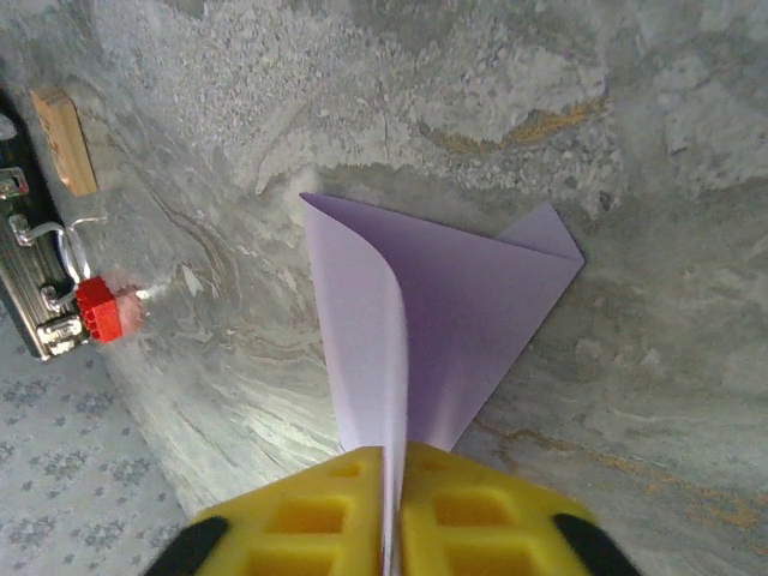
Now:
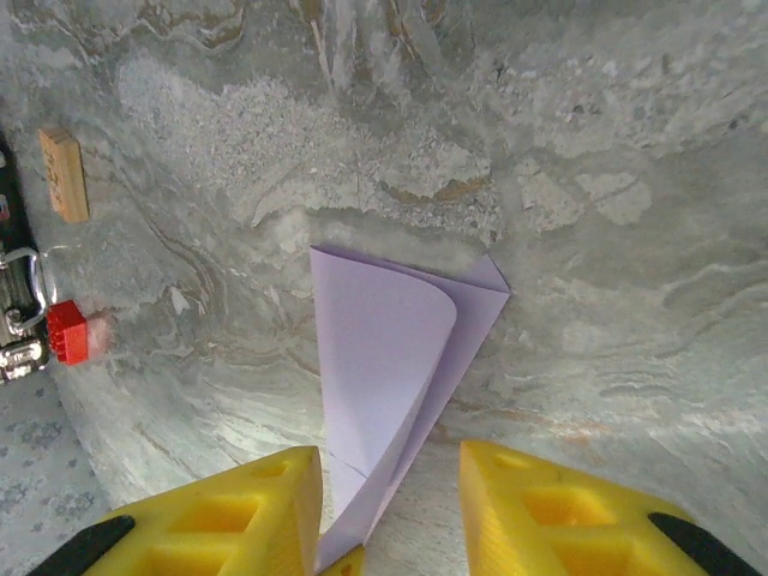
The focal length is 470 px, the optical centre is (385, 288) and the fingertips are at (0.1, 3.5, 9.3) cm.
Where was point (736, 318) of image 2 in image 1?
out of view
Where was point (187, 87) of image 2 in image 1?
[164, 13]
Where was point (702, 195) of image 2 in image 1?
out of view
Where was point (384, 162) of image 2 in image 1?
[423, 91]
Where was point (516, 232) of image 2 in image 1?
[649, 193]
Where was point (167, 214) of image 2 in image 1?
[166, 181]
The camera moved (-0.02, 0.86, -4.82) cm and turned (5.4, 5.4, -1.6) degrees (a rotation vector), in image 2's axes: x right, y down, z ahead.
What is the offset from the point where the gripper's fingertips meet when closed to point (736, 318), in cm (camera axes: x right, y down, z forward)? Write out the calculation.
In image 1: out of view, so can't triangulate
Depth ≈ 10.1 cm
Right of the camera = (x - centre x) * depth / focal length = (736 - 385) * 10.1 / 470 = 7.5 cm
Down from the camera = (y - centre y) * depth / focal length = (318 - 288) * 10.1 / 470 = 0.6 cm
From the fingertips = (right, down, depth) - fingertips = (7.5, 0.6, 10.1) - (0.1, 3.5, 9.3) = (7.4, -2.9, 0.8) cm
Would closing now pinch that exact spot? no
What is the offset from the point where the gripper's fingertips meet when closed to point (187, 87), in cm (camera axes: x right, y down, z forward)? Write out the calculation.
In image 1: (164, 13)
Lens distortion: small
With the camera's turn undone = (164, 13) rotated by (-5.4, -5.4, 1.6) degrees = (128, 52)
Parallax in x = 128 - 187 = -59 px
Pixels from centre = 128 - 385 = -257 px
Depth = (focal length * move right - pixels from centre * move ahead) / parallax = (470 * (-0.02) - (-257) * (-4.82)) / (-59) = (-9.4 - 1238.74) / (-59) = -1248.14 / (-59) = 21.2 cm
Right of the camera ≈ -9.0 cm
Down from the camera ≈ -9.2 cm
From the fingertips = (right, down, depth) - fingertips = (-9.0, -9.2, 21.2) - (0.1, 3.5, 9.3) = (-9.1, -12.7, 11.9) cm
Would closing now pinch that exact spot? no
